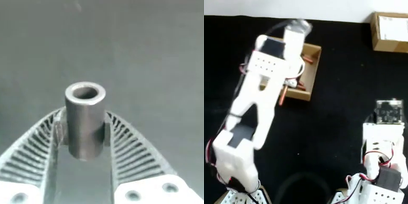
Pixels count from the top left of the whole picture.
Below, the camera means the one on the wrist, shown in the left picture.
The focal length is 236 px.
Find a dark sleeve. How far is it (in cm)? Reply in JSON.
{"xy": [84, 121], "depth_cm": 11.3}
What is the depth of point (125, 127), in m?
0.115
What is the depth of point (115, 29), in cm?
31.1
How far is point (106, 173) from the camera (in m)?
0.223
